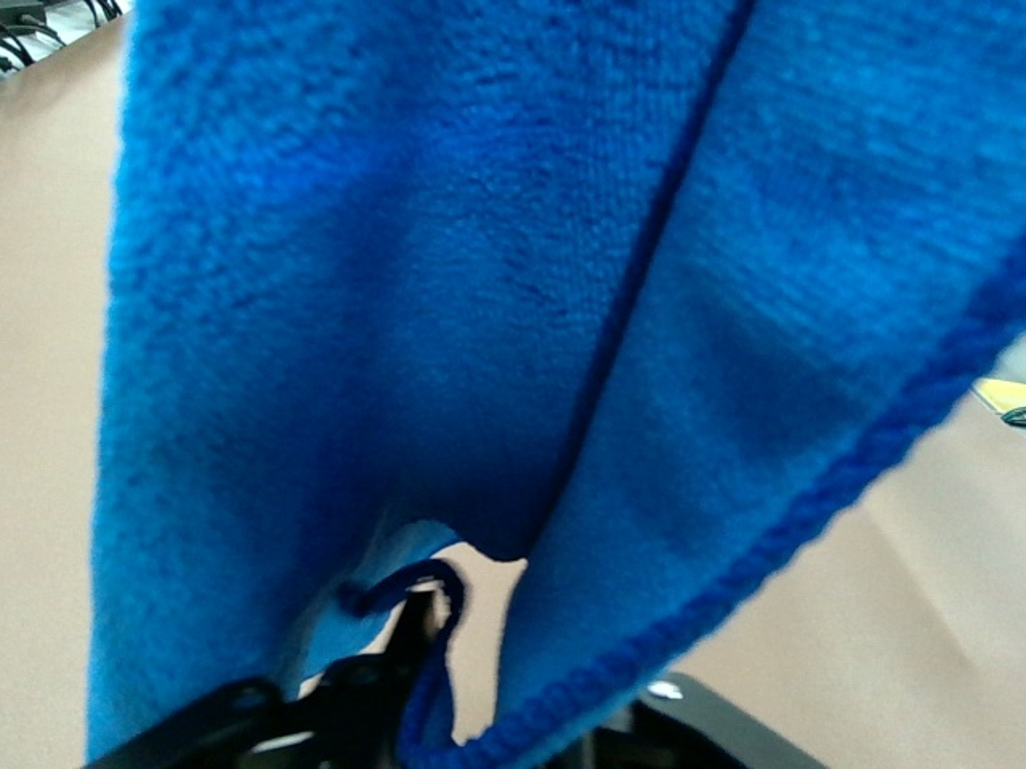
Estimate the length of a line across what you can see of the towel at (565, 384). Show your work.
Actual size ≈ 10.5 cm
Endpoints: (103, 384), (970, 384)
Apparent size = 970 - 103 = 867 px
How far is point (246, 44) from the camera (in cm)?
7.0
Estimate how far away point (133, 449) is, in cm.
8.7
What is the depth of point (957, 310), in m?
0.065
